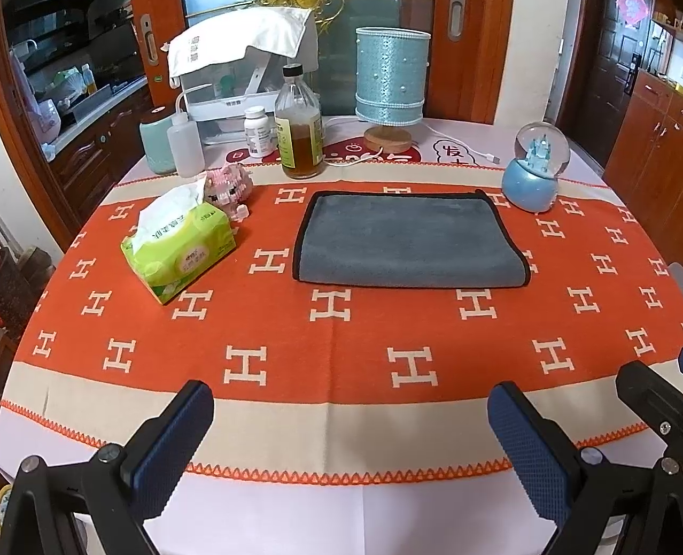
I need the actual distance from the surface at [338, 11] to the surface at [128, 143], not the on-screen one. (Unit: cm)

152.4

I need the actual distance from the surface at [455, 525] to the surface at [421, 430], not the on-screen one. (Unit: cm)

9.9

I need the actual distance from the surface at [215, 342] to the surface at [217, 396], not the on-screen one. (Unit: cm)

6.5

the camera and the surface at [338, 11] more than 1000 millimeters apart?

No

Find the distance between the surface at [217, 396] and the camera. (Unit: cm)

30.1

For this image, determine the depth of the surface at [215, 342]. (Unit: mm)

343

